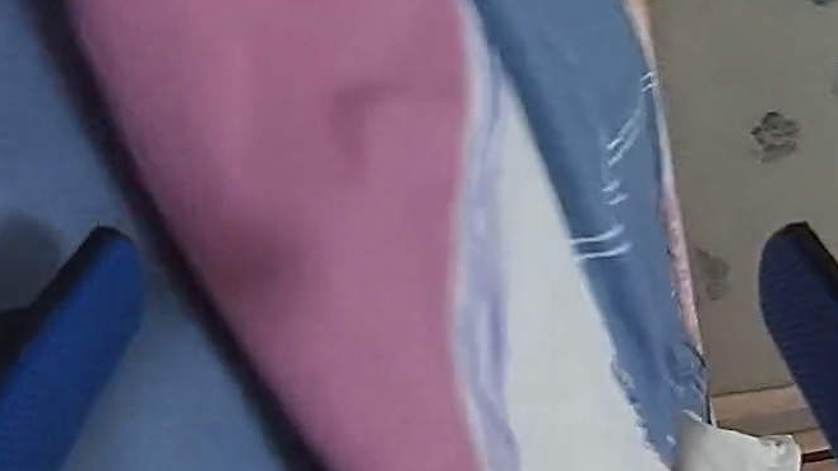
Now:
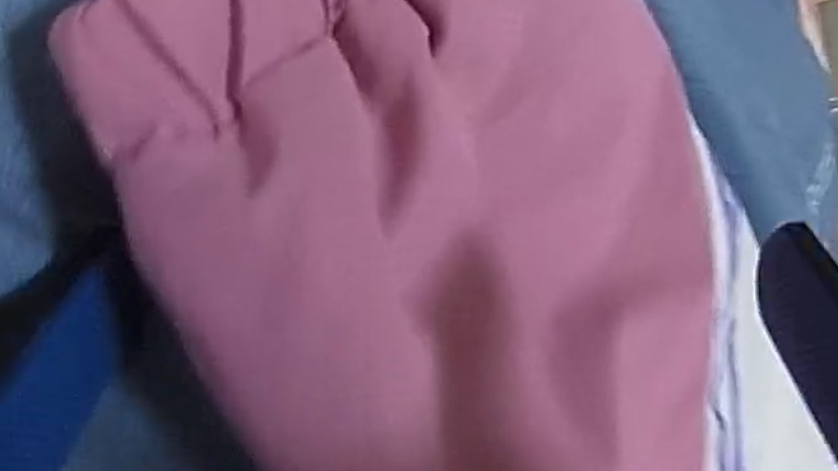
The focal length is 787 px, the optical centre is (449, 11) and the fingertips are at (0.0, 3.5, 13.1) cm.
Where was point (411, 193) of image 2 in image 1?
out of view
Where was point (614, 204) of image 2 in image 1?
[384, 25]
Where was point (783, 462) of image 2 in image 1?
[543, 312]
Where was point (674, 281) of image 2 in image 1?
[424, 94]
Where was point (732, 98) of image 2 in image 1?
[522, 22]
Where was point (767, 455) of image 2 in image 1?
[524, 295]
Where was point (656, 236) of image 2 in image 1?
[415, 60]
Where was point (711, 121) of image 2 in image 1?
[499, 31]
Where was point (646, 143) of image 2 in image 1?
out of view
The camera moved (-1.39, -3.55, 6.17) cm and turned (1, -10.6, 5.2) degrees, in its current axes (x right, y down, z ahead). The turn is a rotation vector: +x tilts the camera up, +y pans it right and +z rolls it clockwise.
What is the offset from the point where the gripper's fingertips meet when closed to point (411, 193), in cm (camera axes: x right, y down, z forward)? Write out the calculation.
In image 1: out of view, so can't triangulate
Estimated depth ≈ 11.2 cm
Right of the camera = (x - centre x) · depth / focal length = (411 - 449) · 11.2 / 787 = -0.5 cm
Down from the camera = (y - centre y) · depth / focal length = (193 - 11) · 11.2 / 787 = 2.6 cm
From the fingertips = (right, down, depth) - fingertips = (-0.5, 2.6, 11.2) - (0.0, 3.5, 13.1) = (-0.5, -0.9, -1.9) cm
Between the fingers? maybe
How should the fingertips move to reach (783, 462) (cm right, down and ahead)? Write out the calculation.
In image 1: (543, 312)
Lens distortion: too large to triangulate
Estimated depth ≈ 20.8 cm
Right of the camera ≈ 10.9 cm
Down from the camera ≈ 14.7 cm
From the fingertips = (right, down, depth) - fingertips = (10.9, 14.7, 20.8) - (0.0, 3.5, 13.1) = (10.9, 11.2, 7.7) cm
Between the fingers? no
